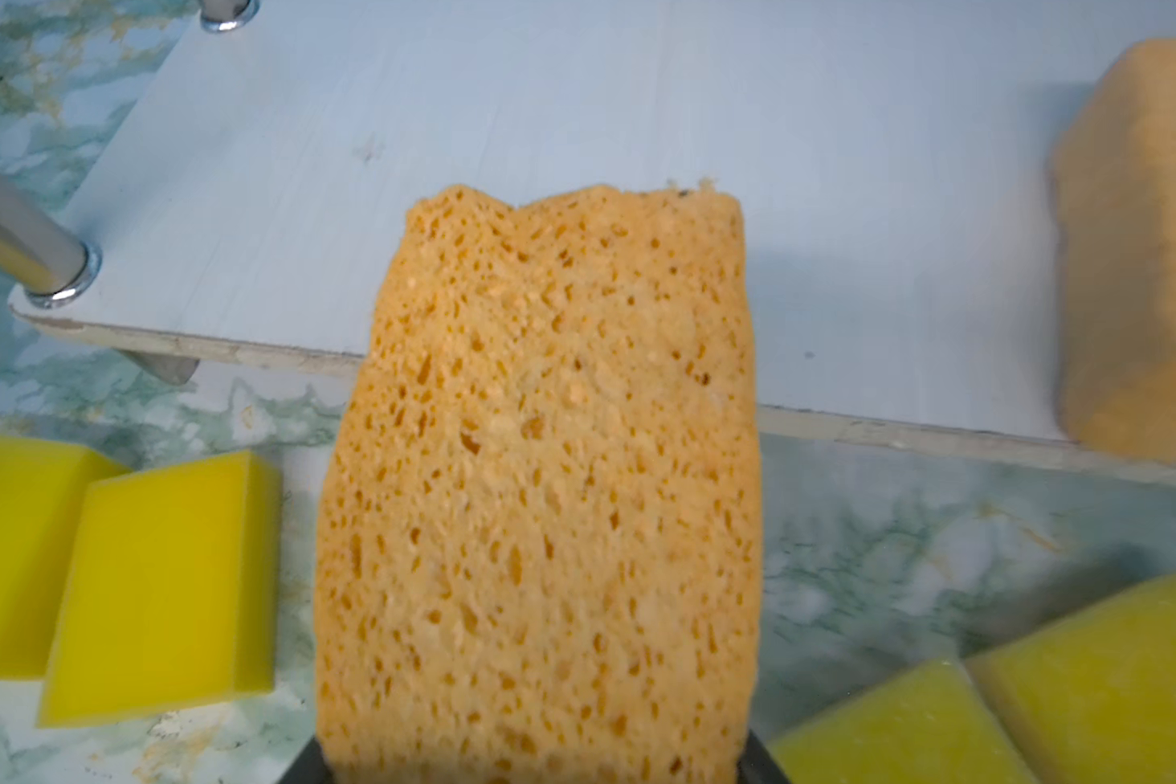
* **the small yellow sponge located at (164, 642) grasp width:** 7.7 cm.
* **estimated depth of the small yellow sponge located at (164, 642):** 18.9 cm.
